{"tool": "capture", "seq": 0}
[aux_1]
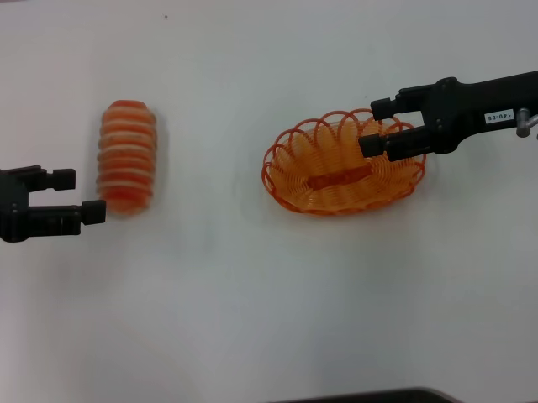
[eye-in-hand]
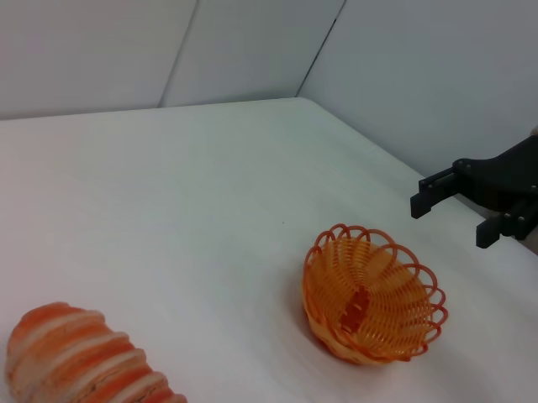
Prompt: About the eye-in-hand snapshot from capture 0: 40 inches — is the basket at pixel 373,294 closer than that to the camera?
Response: Yes

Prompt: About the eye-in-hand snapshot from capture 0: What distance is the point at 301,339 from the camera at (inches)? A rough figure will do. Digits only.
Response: 16

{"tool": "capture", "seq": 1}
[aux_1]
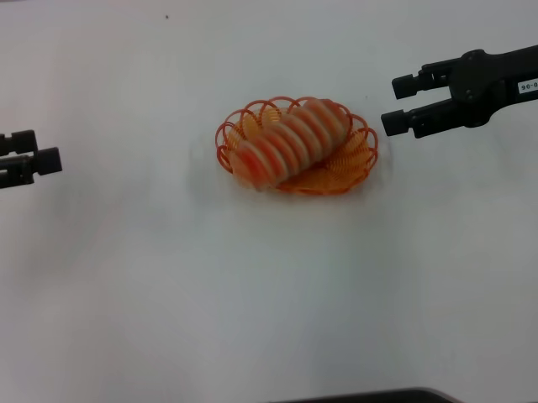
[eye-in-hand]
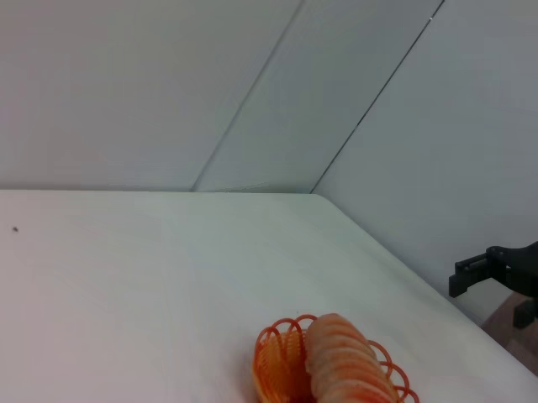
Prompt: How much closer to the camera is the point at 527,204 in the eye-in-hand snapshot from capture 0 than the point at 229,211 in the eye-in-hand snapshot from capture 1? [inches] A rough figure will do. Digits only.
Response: 12

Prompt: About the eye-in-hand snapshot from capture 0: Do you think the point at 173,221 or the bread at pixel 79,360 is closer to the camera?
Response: bread at pixel 79,360

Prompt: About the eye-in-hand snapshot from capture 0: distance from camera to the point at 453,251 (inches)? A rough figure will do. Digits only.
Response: 26

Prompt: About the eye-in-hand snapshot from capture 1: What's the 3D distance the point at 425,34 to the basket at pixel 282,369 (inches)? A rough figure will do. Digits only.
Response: 26

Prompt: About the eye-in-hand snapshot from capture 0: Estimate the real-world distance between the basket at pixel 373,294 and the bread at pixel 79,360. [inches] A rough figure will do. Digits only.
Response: 11

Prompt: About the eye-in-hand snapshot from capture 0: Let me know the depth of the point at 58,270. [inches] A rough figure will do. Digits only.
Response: 14

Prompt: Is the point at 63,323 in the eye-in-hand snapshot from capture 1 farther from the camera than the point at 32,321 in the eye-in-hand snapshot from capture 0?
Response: Yes

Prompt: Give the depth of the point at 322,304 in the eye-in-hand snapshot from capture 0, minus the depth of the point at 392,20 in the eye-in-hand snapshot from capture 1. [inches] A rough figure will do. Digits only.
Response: -13

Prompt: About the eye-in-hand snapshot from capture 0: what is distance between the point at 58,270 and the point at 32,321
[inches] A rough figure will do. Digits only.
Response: 4

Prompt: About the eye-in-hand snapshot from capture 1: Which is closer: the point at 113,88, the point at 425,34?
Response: point at 113,88

